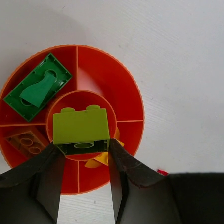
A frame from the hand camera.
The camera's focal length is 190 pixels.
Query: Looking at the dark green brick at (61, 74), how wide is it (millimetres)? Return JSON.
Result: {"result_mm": 31}
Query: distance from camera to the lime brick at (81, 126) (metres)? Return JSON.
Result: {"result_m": 0.127}
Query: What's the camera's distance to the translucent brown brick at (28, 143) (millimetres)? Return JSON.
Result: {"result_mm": 191}
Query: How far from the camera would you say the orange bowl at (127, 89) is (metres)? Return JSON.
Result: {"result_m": 0.213}
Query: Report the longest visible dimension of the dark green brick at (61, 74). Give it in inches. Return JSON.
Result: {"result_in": 2.4}
